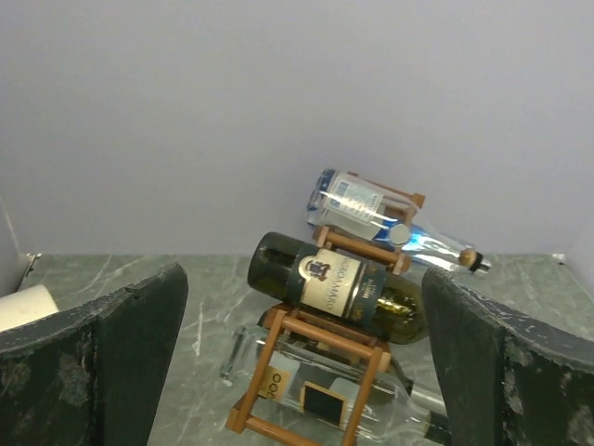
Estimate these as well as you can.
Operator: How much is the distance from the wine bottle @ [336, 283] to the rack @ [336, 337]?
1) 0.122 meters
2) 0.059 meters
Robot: 2
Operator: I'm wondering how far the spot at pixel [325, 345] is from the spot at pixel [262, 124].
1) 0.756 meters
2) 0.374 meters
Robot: 2
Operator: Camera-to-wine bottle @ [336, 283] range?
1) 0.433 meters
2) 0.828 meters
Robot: 1
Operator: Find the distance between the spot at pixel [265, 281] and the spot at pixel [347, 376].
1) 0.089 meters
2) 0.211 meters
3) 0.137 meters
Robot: 3
